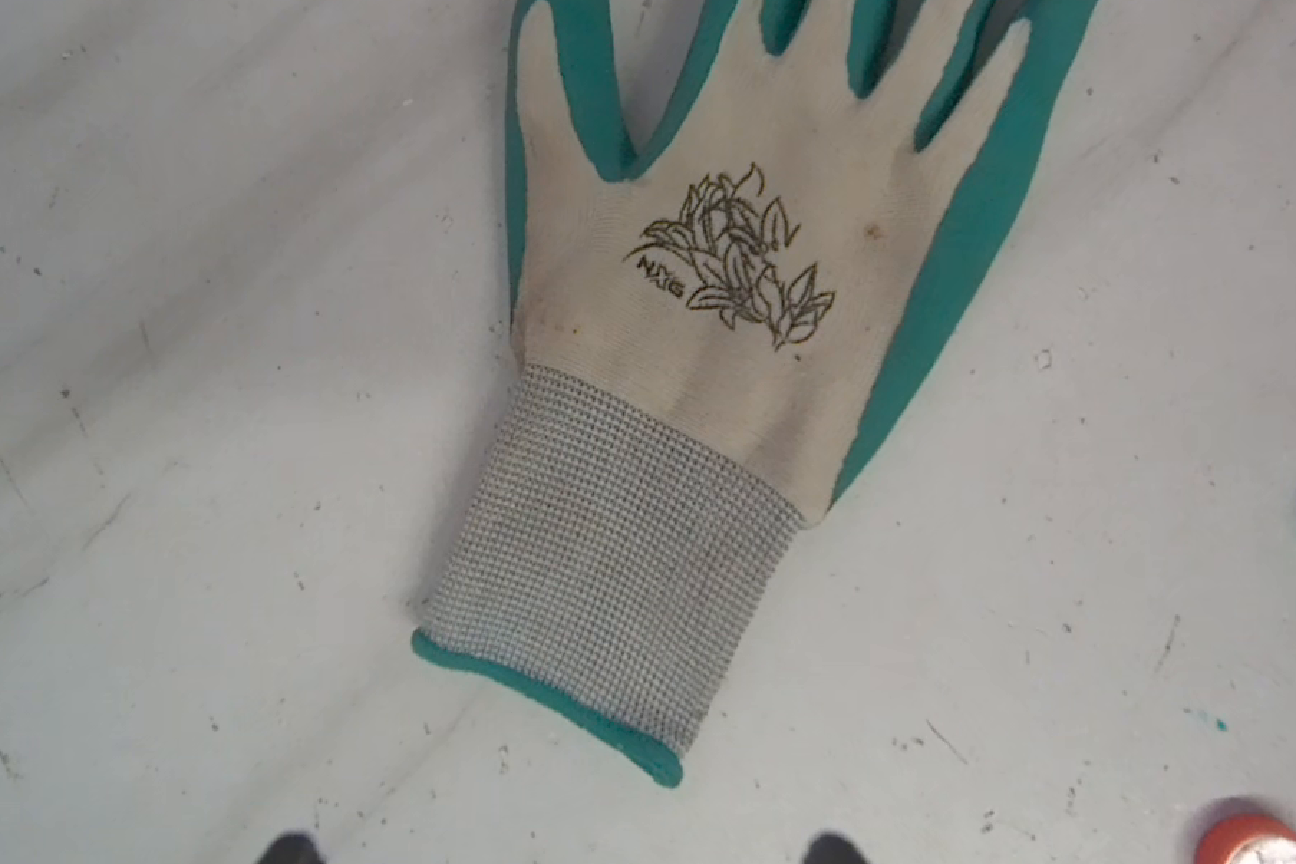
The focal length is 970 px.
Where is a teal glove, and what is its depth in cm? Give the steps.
Location: (738, 213)
Edges: (508, 114), (941, 345)
Size in pixels = sqrt((941 - 508)^2 + (345 - 114)^2) = 491 px
Actual size ≈ 11.3 cm
Depth = focal length * actual size / size in pixels = 970 * 11.3 / 491 = 22.3 cm
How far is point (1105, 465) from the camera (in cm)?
22.9
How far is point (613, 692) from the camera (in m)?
0.225
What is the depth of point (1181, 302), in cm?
23.0
